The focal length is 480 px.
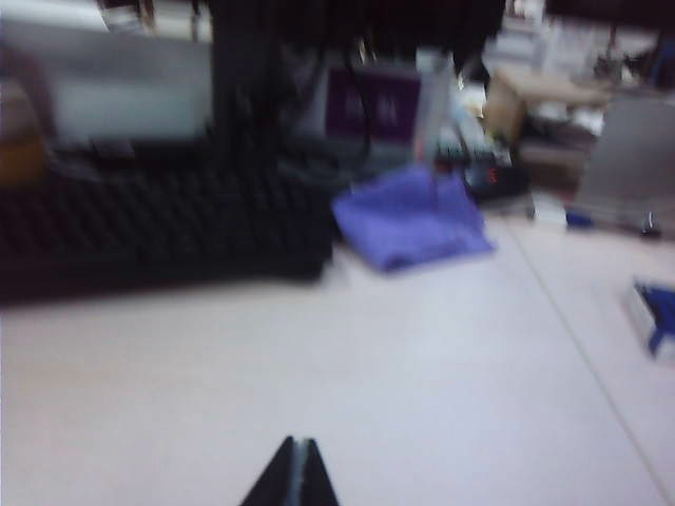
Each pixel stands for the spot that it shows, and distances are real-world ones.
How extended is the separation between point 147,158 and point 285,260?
0.851ft

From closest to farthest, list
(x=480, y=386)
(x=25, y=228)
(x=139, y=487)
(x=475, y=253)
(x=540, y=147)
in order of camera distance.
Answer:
(x=139, y=487) < (x=480, y=386) < (x=25, y=228) < (x=475, y=253) < (x=540, y=147)

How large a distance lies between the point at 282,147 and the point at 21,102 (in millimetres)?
260

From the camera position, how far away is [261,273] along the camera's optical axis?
1.442 ft

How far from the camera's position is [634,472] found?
313 mm

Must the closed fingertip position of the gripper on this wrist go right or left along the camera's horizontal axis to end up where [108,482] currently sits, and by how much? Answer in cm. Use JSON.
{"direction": "left", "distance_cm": 12.5}

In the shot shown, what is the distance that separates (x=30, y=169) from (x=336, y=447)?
0.406 meters

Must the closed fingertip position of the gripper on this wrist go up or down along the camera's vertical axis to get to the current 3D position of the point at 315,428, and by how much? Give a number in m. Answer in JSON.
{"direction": "down", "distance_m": 0.077}

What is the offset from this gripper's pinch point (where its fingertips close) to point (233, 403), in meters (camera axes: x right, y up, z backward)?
(-0.068, -0.064, -0.232)

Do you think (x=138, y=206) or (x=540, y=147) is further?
(x=540, y=147)

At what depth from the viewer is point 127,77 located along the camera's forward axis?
0.589 m

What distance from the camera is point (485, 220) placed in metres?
0.622

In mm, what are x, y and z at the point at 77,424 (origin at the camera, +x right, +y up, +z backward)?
(-168, -106, -300)

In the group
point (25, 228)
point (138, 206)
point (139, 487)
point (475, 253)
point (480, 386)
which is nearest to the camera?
point (139, 487)

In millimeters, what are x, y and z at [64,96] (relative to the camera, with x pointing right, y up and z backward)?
(-353, 198, -603)

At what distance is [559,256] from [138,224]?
0.454 m

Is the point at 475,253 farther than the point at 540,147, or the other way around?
the point at 540,147

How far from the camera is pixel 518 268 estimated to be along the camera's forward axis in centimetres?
52.5

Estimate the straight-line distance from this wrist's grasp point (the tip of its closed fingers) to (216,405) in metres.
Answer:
0.250

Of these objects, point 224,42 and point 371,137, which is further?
point 371,137

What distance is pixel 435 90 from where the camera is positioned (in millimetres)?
573

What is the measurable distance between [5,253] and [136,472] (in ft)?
0.704

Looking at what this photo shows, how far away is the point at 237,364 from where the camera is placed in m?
0.357

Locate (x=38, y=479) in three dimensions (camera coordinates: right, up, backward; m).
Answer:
(-0.172, -0.126, -0.267)

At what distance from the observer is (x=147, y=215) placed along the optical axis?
43.9 cm

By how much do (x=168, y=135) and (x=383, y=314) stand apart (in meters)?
0.389

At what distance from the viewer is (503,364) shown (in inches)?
15.31
